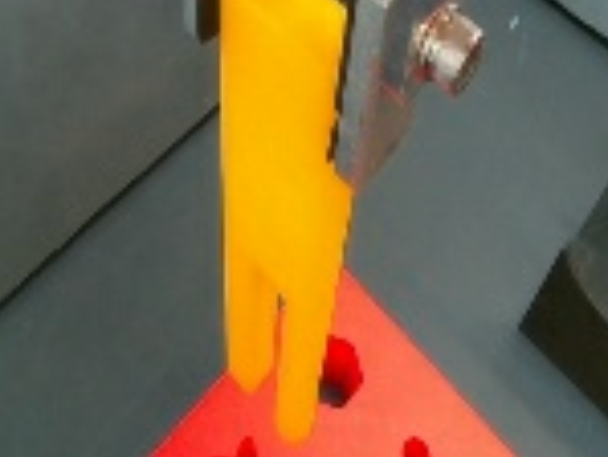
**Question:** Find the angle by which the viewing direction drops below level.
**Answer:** 56 deg

